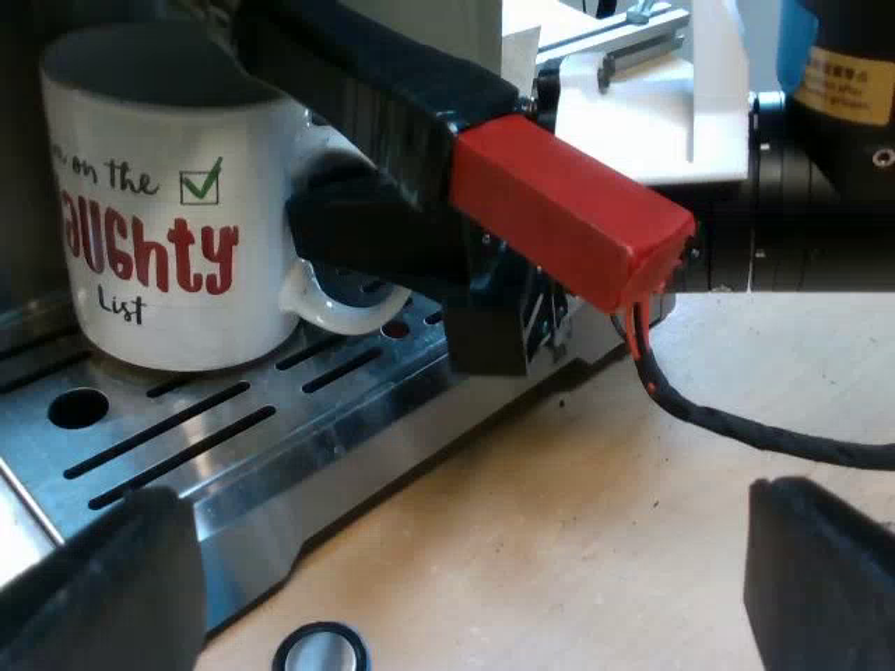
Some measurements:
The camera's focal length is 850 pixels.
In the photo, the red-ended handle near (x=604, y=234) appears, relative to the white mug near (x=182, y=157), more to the right.
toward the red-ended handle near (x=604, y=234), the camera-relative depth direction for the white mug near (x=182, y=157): closer
